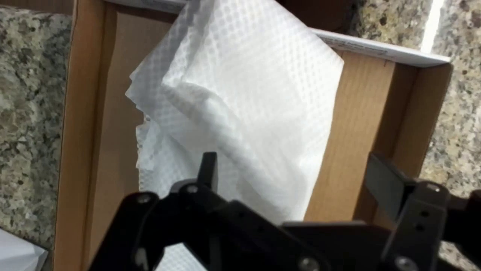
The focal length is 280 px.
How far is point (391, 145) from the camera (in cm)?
29.0
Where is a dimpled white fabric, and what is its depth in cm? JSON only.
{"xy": [259, 86], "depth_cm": 20.8}
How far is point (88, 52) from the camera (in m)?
0.252
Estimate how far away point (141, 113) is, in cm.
28.0
